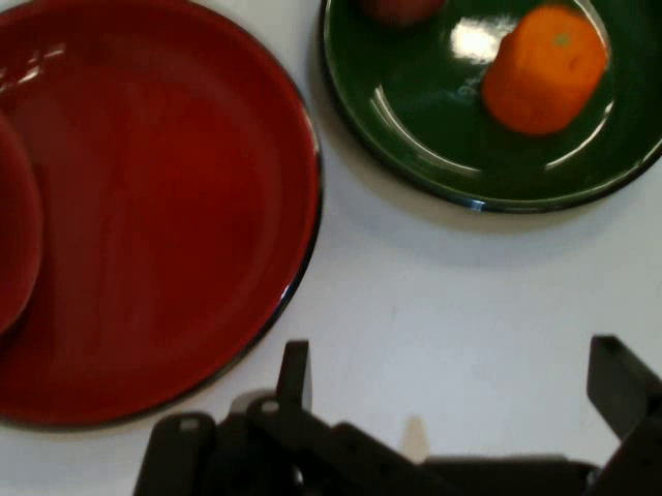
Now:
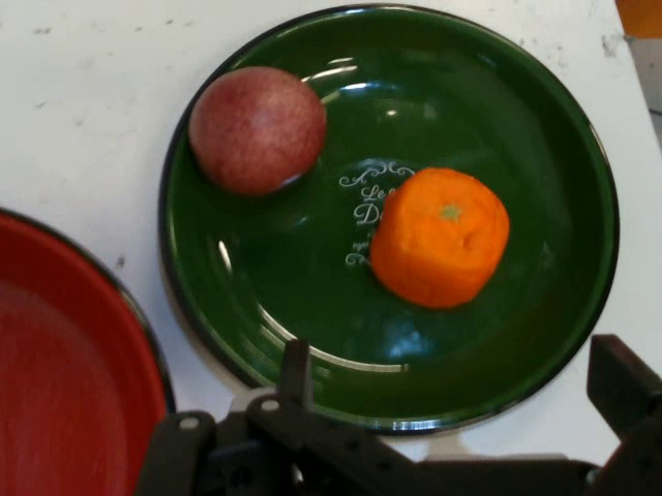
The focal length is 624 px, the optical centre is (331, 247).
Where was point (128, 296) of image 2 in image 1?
[293, 80]
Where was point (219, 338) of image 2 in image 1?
[360, 122]
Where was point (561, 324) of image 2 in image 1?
[637, 150]
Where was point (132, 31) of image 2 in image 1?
out of view
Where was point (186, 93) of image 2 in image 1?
out of view
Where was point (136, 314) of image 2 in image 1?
[299, 93]
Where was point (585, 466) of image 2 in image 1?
on the gripper
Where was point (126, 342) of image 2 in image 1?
[288, 115]
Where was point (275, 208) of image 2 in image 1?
[405, 42]
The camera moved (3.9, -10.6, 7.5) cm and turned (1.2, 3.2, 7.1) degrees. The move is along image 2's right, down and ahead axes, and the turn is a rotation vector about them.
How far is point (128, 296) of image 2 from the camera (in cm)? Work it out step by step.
Same point in image 1: (293, 80)
Lens distortion: small
Corrected for the turn = (293, 80) rotated by (-1.2, -3.2, -7.1) degrees = (239, 101)
Shift in y = 101 - 296 = -195 px
Pixels from centre = 101 - 247 = -146 px
Depth = (focal length × move down - pixels from centre × move ahead) / shift = (624 × (-10.6) - (-146) × 7.5) / (-195) = (-6614.4 - (-1095)) / (-195) = -5519.4 / (-195) = 28.3 cm
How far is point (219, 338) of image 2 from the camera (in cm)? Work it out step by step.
Same point in image 1: (360, 122)
Lens distortion: small
Corrected for the turn = (360, 122) rotated by (-1.2, -3.2, -7.1) degrees = (310, 135)
Shift in y = 135 - 338 = -203 px
Pixels from centre = 135 - 247 = -112 px
Depth = (focal length × move down - pixels from centre × move ahead) / shift = (624 × (-10.6) - (-112) × 7.5) / (-203) = (-6614.4 - (-840)) / (-203) = -5774.4 / (-203) = 28.4 cm
